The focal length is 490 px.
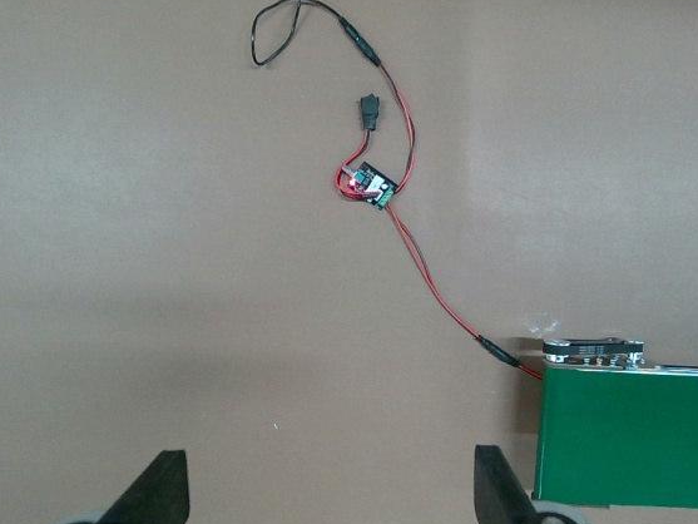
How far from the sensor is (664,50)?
55.1 centimetres

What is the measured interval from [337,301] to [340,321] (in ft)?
0.08

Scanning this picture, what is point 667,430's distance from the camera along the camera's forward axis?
503mm

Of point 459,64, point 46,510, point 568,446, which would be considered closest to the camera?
point 568,446

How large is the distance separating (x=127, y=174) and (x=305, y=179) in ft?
0.68

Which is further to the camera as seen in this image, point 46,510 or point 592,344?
point 46,510

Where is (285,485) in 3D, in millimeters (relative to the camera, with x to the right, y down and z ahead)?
(-78, 275, 589)

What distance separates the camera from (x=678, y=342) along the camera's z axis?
567mm

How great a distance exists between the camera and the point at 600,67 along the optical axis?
554 mm

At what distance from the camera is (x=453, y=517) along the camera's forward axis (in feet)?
1.92

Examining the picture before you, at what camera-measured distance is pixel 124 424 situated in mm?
590

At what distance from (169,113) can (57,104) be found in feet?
0.43

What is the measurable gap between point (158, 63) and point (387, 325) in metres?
0.40

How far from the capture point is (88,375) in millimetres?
588

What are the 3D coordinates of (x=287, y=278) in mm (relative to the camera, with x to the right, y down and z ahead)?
(-72, 20, 577)

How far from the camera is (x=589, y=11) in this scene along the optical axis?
55.1cm

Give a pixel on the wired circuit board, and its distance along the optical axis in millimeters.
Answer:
(371, 187), 557 millimeters

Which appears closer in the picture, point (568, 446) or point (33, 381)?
point (568, 446)
